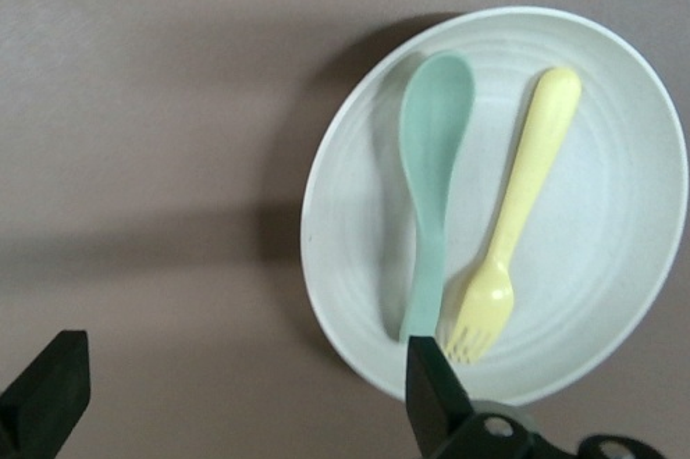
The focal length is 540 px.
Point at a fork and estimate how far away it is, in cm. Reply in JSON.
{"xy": [487, 308], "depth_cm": 27.7}
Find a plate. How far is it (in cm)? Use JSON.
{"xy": [604, 228], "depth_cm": 29.1}
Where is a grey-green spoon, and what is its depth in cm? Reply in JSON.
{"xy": [437, 100], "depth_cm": 24.3}
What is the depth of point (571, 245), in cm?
29.1
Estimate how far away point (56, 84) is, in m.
0.230
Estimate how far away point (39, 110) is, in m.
0.231
